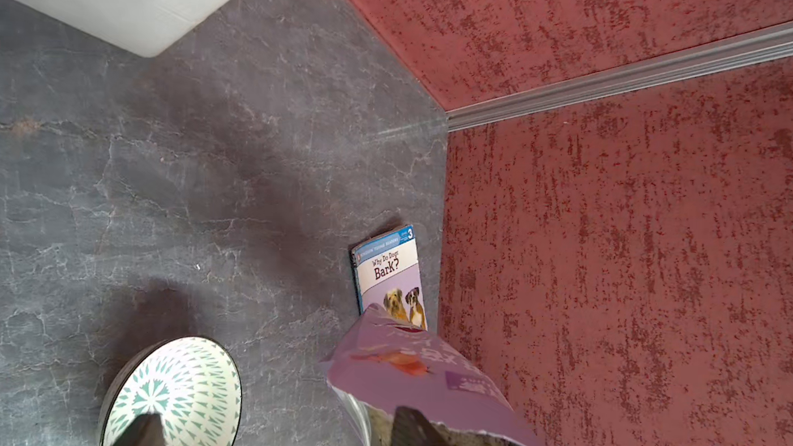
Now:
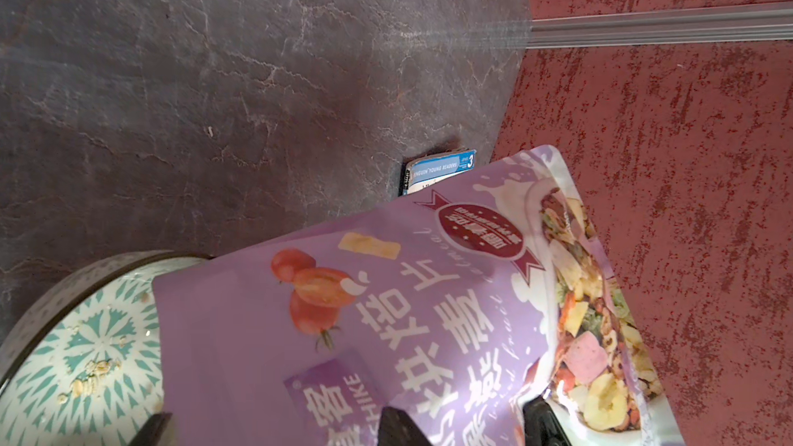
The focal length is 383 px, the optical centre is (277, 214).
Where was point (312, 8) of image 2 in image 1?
[250, 179]
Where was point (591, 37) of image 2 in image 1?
[496, 114]
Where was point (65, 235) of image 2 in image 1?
[127, 340]
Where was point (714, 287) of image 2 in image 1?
[643, 291]
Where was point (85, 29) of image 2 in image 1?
[127, 236]
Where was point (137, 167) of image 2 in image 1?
[160, 296]
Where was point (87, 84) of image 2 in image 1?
[130, 261]
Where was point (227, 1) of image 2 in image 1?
[197, 196]
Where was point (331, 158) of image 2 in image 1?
[285, 261]
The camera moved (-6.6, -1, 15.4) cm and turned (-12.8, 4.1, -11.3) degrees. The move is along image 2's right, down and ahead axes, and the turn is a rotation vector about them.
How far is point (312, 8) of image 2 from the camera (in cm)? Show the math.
In image 1: (250, 179)
Lens distortion: small, but non-square pixels can throw off triangulation
Estimated depth: about 25.0 cm
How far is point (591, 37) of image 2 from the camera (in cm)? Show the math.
In image 1: (496, 114)
Lens distortion: small, but non-square pixels can throw off triangulation
Estimated depth: about 63.0 cm
